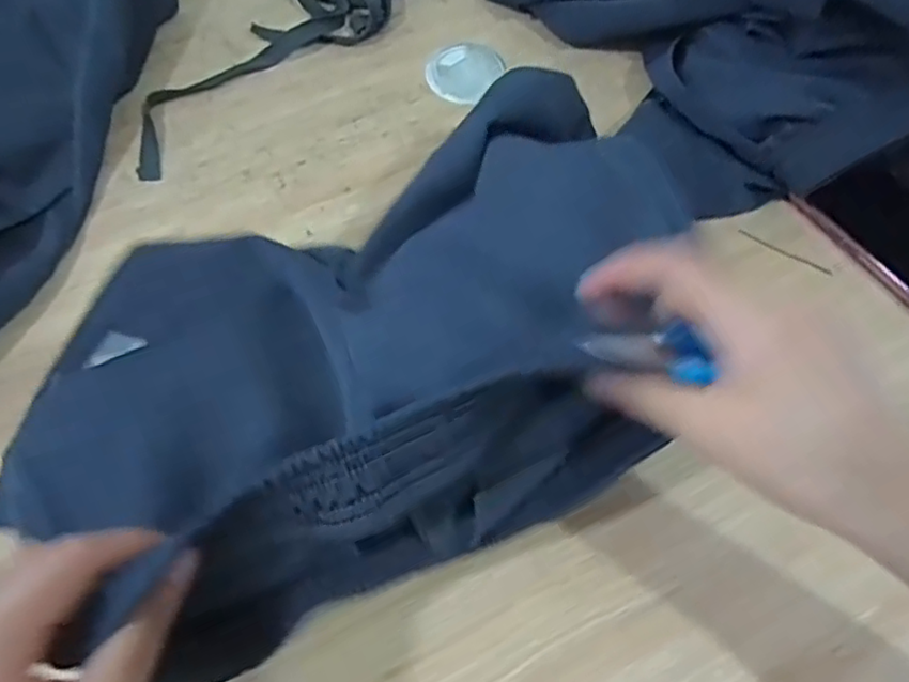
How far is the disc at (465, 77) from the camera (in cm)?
54.5
